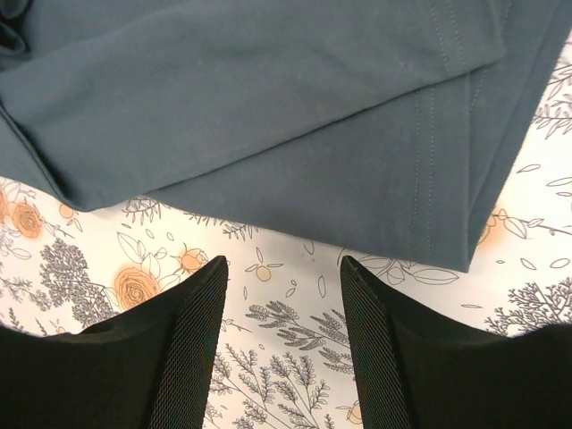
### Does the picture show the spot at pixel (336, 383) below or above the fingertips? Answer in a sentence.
The spot at pixel (336, 383) appears below the fingertips in the picture.

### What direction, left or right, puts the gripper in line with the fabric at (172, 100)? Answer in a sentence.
In this image, the fabric at (172, 100) sits on the gripper's left.

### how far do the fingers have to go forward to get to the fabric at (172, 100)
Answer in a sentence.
Projected onto the approach axis, the distance from the fingertips to the fabric at (172, 100) comes to 3.8 in.

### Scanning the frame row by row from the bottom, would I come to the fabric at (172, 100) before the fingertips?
No.

